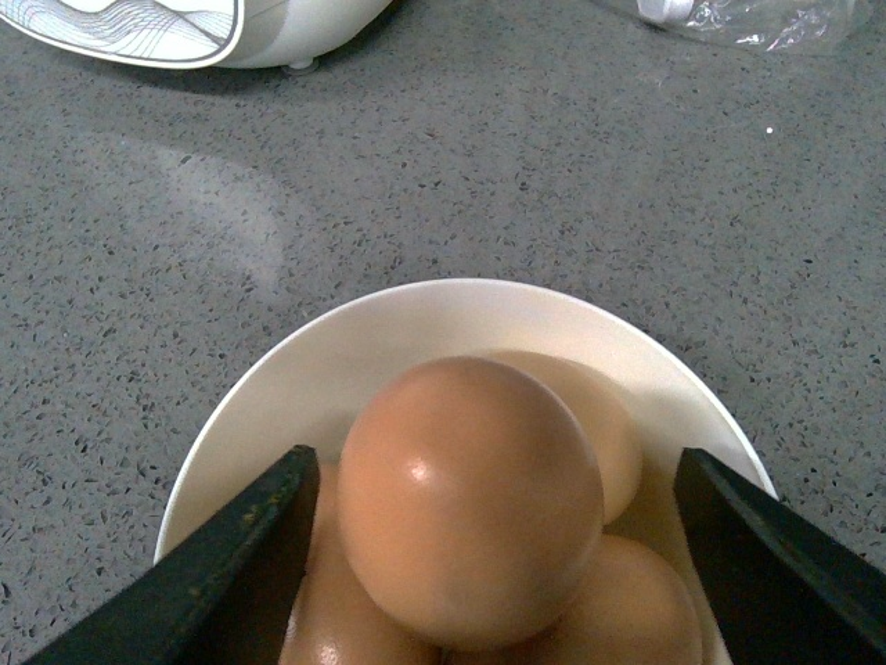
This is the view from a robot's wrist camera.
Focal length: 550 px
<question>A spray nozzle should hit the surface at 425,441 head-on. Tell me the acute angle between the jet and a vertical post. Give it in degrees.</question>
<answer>about 21 deg</answer>
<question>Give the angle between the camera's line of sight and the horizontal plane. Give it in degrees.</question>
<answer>about 56 deg</answer>
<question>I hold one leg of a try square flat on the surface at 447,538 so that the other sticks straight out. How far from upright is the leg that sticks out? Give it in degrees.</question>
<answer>about 43 deg</answer>
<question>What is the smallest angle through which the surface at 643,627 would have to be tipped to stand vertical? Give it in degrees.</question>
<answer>about 72 deg</answer>
